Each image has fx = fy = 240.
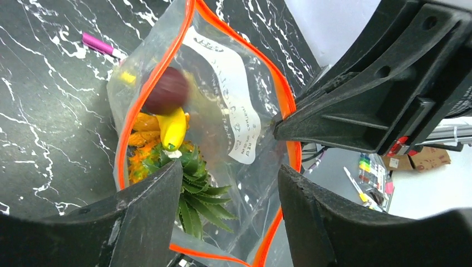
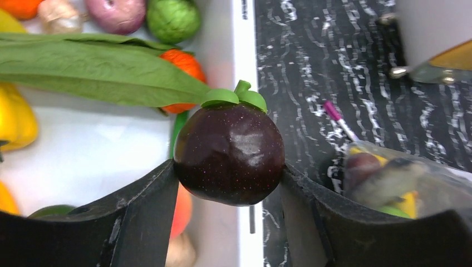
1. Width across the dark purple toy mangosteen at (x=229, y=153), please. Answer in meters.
approx. 0.057 metres
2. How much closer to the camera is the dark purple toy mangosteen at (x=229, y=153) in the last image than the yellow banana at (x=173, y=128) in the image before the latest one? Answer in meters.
0.142 metres
